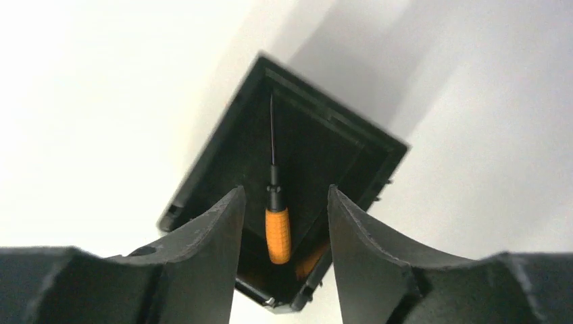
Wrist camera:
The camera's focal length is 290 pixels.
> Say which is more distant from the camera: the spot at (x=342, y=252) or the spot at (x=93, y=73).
The spot at (x=93, y=73).
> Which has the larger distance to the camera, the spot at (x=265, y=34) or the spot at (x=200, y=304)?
The spot at (x=265, y=34).
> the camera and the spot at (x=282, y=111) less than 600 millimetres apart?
Yes.
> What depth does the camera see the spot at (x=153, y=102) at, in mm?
274 millimetres.
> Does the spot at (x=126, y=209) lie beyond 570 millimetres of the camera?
No.
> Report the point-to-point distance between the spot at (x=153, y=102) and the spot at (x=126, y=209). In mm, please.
109 millimetres.
